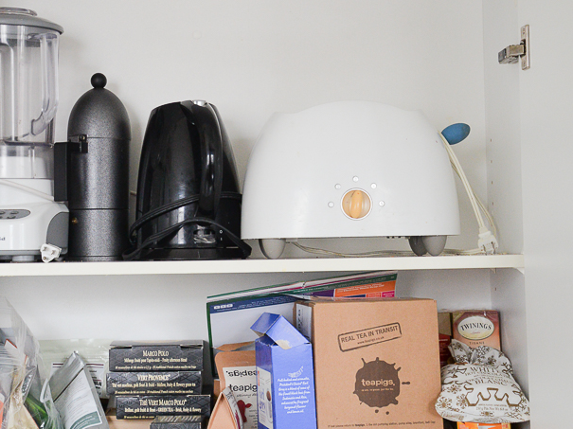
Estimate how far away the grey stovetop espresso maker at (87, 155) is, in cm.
119.6
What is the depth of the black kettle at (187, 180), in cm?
118.3
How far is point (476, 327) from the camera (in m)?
1.260
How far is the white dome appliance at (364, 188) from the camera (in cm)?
111.2
